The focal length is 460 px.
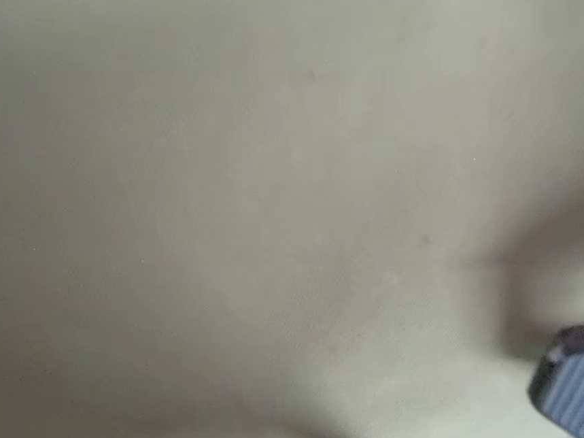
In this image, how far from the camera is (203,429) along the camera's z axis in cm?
7.7

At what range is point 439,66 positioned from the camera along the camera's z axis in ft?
0.227

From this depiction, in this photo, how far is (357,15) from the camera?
0.212 feet

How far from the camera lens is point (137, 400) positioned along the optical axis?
70mm

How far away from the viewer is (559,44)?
2.93 inches

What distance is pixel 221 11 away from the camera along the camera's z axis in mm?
61

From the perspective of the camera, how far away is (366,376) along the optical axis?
8.9 cm

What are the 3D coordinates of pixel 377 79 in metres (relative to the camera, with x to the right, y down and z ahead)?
(0.013, -0.019, 0.068)

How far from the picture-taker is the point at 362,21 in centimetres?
6.5

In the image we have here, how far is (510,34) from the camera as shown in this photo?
7.1 centimetres
